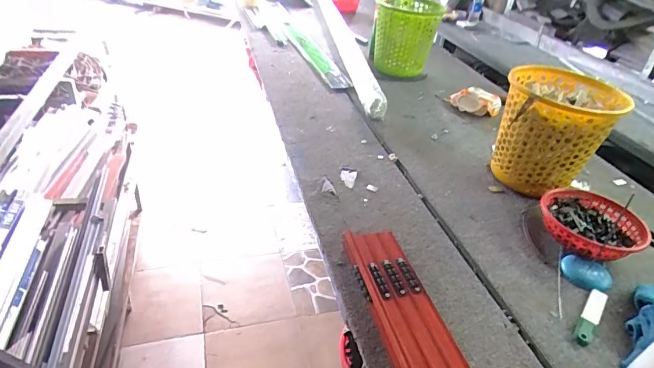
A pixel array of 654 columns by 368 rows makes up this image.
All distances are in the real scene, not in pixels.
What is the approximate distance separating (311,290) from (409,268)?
133.7 centimetres

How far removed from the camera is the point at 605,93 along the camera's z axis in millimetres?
956

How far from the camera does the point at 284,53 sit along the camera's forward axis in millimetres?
1248

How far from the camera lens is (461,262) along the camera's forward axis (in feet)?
2.585

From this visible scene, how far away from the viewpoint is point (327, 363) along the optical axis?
65.38 inches

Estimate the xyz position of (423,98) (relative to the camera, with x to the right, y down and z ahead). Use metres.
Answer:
(0.329, -0.293, 1.416)

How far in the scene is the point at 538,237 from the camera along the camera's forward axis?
0.857 metres

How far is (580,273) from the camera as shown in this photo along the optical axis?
78.4cm

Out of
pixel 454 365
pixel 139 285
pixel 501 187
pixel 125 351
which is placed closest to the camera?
pixel 454 365

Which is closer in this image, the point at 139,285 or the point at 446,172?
the point at 446,172

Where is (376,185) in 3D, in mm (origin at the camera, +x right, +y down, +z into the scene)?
(114, 3, 961)

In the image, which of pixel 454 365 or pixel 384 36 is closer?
pixel 454 365

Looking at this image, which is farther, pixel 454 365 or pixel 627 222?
pixel 627 222

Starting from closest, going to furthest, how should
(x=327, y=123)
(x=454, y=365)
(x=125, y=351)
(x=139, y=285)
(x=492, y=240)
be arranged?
(x=454, y=365), (x=492, y=240), (x=327, y=123), (x=125, y=351), (x=139, y=285)

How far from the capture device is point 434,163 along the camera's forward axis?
104.4 centimetres

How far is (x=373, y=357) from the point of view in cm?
60.5

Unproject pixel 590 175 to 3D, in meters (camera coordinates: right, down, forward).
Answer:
(0.694, -0.022, 1.091)

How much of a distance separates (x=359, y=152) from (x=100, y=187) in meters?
0.686

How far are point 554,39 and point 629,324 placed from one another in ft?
7.299

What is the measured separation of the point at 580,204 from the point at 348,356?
2.010 feet

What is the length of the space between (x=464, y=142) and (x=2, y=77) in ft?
5.199

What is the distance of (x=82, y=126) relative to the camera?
151.9 cm

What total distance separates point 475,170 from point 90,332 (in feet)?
3.496
